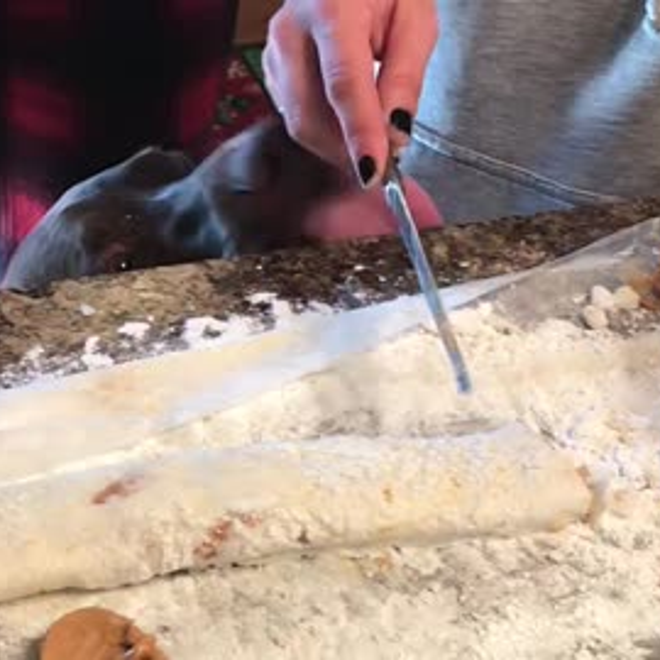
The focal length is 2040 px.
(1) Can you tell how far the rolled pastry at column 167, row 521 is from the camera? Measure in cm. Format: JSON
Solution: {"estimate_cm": 101.6}
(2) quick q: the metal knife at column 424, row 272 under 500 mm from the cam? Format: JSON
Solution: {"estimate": false}
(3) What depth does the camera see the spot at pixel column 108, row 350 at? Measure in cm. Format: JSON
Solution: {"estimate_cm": 111.2}
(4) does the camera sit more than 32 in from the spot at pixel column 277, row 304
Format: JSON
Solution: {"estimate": true}
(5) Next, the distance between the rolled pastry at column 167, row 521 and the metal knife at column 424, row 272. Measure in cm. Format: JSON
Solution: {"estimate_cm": 21.4}
